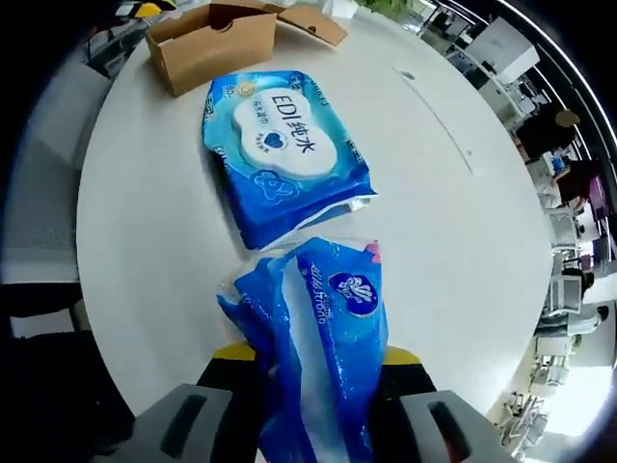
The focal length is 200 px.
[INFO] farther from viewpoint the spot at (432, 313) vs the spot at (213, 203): the spot at (432, 313)
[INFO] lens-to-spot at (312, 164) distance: 0.142 meters
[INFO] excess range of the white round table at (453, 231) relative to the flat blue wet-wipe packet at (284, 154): 0.078 meters
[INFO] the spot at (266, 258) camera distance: 0.089 meters
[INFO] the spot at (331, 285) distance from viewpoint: 0.075 meters
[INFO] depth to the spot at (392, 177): 0.203 meters
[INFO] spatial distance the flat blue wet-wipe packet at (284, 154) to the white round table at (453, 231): 0.215 meters
